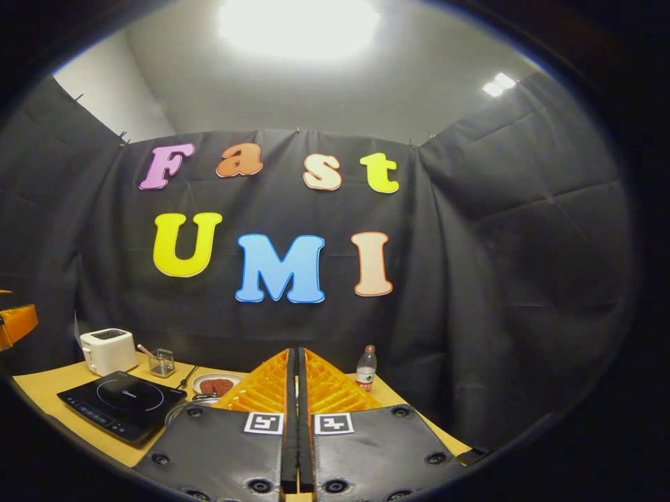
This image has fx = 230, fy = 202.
Comparing the spot at pixel column 136, row 300 and the spot at pixel column 350, row 134, the more distant object is the spot at pixel column 350, row 134.
